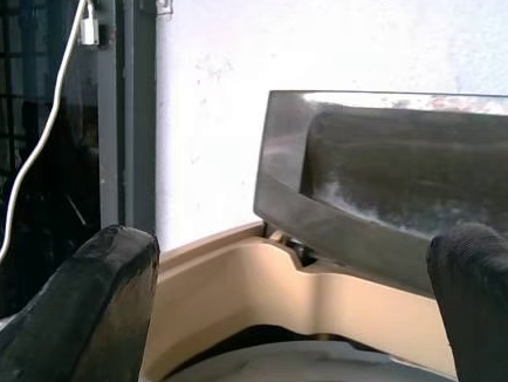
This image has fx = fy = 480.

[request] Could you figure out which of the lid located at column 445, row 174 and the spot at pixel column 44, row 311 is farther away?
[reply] The lid located at column 445, row 174 is farther.
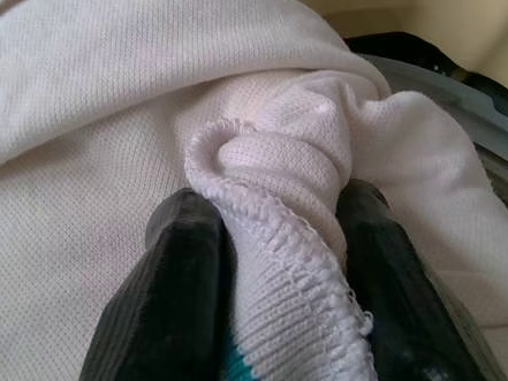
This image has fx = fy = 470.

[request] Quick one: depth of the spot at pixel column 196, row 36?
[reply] About 4.1 inches from the camera.
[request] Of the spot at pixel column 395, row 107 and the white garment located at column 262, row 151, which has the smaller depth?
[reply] The white garment located at column 262, row 151 is nearer the lens.
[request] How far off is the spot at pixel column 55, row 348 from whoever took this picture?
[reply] It's 3.2 inches away.
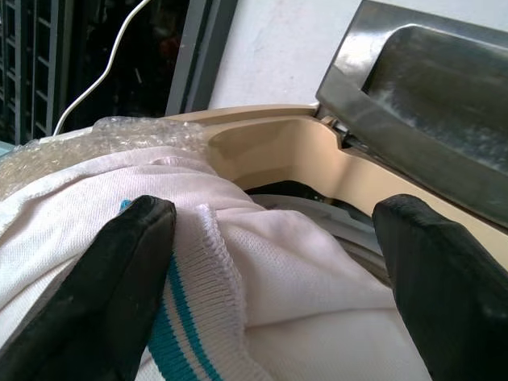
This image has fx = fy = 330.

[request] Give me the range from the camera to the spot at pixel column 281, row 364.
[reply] Estimated at 3.6 inches.
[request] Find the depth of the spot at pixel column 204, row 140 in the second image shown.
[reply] Roughly 3.6 inches.
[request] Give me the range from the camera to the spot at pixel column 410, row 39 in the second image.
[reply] Approximately 15.5 inches.
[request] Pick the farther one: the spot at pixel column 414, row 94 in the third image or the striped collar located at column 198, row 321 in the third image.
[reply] The farther one is the spot at pixel column 414, row 94 in the third image.
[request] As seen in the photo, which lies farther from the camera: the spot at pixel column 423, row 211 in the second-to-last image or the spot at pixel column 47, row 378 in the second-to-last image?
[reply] Probably the spot at pixel column 423, row 211 in the second-to-last image.
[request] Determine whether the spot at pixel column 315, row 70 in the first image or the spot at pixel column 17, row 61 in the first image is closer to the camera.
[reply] Should be the spot at pixel column 315, row 70 in the first image.
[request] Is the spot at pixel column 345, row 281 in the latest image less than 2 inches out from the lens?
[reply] no
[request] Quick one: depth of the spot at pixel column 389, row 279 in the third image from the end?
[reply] Approximately 17.1 inches.
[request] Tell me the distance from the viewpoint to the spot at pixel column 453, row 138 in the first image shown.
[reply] Approximately 16.1 inches.
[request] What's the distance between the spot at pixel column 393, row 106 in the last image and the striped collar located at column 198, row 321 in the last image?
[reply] Close to 16.1 inches.
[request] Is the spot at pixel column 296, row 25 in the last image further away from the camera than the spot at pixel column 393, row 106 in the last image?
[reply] yes
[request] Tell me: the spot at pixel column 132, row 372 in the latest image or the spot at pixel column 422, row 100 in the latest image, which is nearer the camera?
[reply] That's the spot at pixel column 132, row 372 in the latest image.
